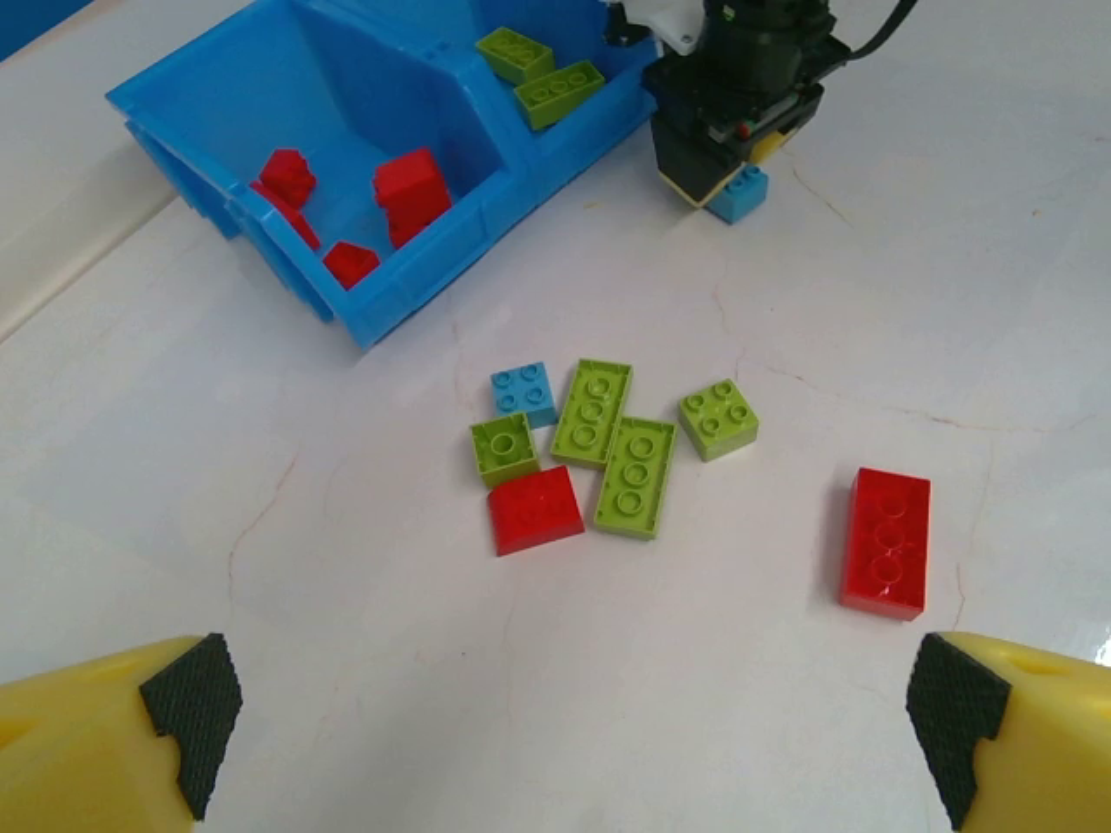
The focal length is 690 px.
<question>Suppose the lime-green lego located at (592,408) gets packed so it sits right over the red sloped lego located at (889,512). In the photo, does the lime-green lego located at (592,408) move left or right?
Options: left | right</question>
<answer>right</answer>
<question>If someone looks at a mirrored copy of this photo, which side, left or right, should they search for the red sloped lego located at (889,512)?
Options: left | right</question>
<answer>left</answer>
